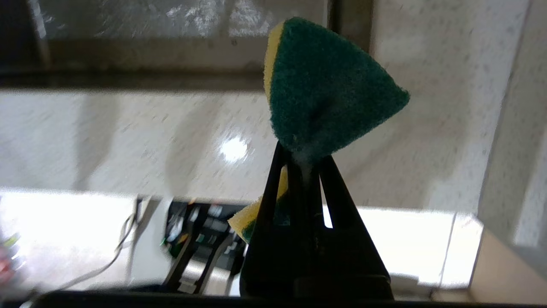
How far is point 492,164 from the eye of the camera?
0.214 meters

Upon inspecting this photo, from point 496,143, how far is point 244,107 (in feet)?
0.659

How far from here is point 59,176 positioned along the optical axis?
269mm

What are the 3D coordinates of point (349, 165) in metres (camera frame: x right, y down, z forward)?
(0.064, 0.009, 0.235)

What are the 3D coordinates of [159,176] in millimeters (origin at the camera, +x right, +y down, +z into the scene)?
(-108, 20, 256)

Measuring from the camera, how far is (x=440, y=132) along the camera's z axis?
0.724ft

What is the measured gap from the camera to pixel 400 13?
19.9 centimetres

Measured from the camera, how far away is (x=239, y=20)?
15.83 inches

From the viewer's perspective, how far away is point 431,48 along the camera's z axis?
20.5 cm

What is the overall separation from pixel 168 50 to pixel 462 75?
387 mm

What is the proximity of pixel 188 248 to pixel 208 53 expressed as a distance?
759mm

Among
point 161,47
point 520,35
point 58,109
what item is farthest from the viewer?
point 161,47

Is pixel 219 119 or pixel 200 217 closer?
pixel 219 119

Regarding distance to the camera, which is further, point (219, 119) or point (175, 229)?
point (175, 229)

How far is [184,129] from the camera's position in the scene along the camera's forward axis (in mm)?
240

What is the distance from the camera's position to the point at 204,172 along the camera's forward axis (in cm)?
25.0

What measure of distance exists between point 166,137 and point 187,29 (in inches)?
9.55

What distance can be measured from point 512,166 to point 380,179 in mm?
94

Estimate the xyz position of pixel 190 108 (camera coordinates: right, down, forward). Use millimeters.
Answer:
(-72, -39, 234)

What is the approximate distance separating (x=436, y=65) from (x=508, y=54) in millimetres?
49

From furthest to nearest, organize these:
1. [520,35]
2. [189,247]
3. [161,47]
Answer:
[189,247], [161,47], [520,35]

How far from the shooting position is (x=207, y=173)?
250mm

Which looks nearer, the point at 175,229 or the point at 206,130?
the point at 206,130
